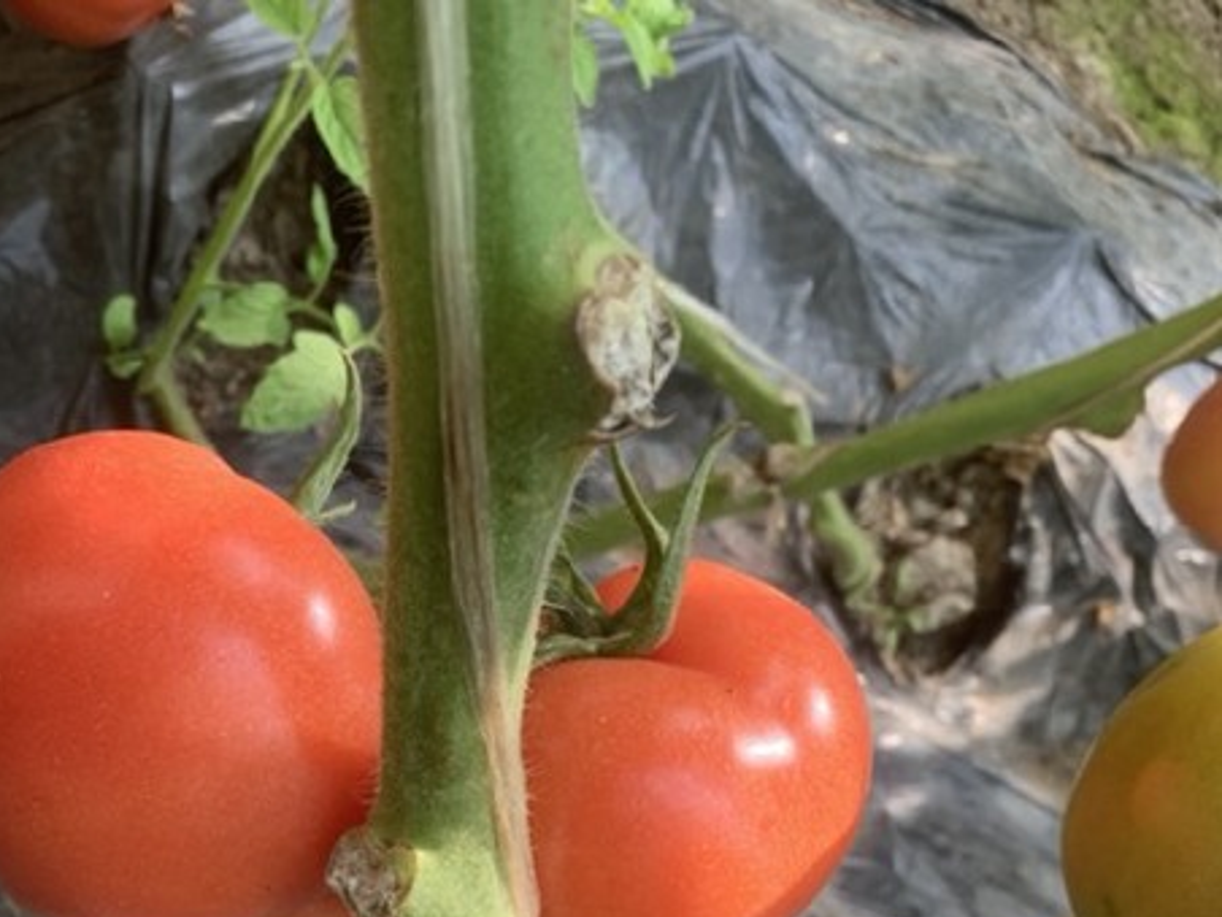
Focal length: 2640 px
Is the serrated leaf at (341,128) nearer to the camera than pixel (17,731), or the other way round? Answer: pixel (17,731)
What is the true 3D distance from the serrated leaf at (341,128) to the tomato calyx at (652,582)? Roughly is fine. Answer: about 160 mm
Which is nearer to the camera, would you say: pixel (206,850) or pixel (1166,228)? Answer: pixel (206,850)
how far away is the tomato calyx at (652,582) from the camera in this shot
Roughly is fine. Answer: about 424 mm
Tell me how far into the scene the red ripe tomato at (139,691) sits, measured from the camera. Roughly is fine. Answer: about 385 mm
